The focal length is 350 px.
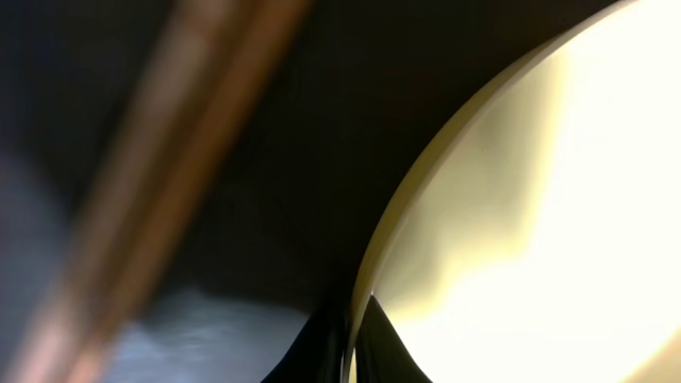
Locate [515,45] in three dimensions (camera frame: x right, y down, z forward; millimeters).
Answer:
(44, -38, 89)

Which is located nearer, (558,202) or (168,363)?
(168,363)

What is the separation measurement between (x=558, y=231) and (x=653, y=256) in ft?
0.189

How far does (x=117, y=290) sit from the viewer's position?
7.7cm

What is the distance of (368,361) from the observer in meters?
0.062

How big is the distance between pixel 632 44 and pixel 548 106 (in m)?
0.032

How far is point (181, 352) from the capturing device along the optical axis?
0.088m

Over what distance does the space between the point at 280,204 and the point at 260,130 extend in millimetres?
18

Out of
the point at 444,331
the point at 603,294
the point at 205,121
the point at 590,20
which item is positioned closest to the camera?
the point at 205,121

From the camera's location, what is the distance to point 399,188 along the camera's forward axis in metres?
0.091

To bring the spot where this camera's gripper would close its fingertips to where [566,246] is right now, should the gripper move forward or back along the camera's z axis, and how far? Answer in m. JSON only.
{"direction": "forward", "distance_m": 0.026}

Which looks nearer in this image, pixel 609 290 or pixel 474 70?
pixel 474 70

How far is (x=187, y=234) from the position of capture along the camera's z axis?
78mm

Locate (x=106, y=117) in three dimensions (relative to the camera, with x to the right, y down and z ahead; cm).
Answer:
(-4.5, -1.4, 6.5)

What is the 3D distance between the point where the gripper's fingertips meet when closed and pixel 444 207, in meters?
0.042

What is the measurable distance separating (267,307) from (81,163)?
5.4cm

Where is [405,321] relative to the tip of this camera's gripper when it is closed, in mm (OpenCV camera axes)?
(21, 7, 13)

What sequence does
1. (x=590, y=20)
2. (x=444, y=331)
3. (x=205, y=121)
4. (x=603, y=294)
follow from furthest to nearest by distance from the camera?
(x=603, y=294), (x=444, y=331), (x=590, y=20), (x=205, y=121)

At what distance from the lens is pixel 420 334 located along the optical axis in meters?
0.113

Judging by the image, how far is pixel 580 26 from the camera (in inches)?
3.66

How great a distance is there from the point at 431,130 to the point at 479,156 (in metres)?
0.019

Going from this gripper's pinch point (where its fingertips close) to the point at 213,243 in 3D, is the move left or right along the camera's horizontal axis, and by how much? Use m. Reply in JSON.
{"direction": "left", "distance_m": 0.029}

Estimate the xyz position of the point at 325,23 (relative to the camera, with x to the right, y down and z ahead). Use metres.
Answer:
(-0.004, -0.035, 0.071)

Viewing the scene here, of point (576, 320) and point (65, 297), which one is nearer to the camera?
point (65, 297)

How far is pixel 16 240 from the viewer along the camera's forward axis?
67 mm

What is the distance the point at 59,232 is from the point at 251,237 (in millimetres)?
38

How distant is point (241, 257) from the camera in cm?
8.4
